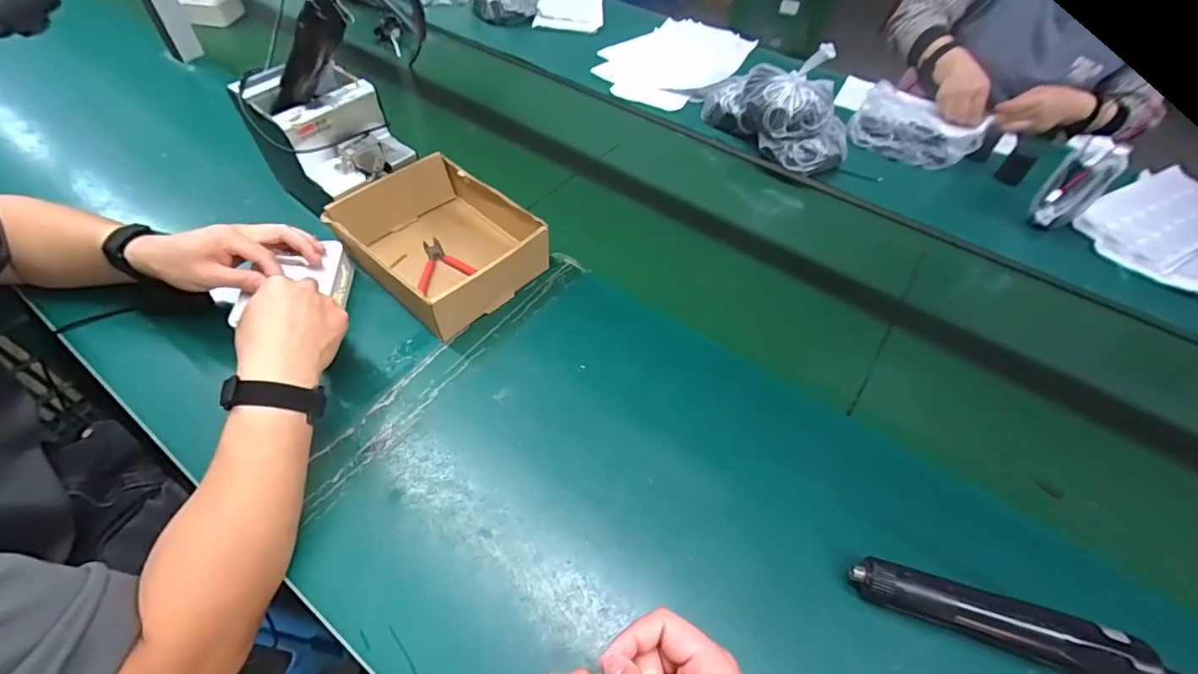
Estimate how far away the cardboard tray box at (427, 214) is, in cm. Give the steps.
Opposite edges: (374, 180), (506, 301)
Actual size ≈ 22.2 cm
Apparent size = √((506 − 374)² + (301 − 180)²) = 179 px
Focal length ≈ 510 px
Distance = focal length × actual size / apparent size = 510 × 22.2 / 179 = 63.3 cm
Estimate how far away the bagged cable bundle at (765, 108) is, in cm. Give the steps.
Opposite edges: (702, 119), (842, 120)
Actual size ≈ 23.4 cm
Apparent size = √((842 − 702)² + (120 − 119)²) = 140 px
Distance = focal length × actual size / apparent size = 510 × 23.4 / 140 = 85.2 cm
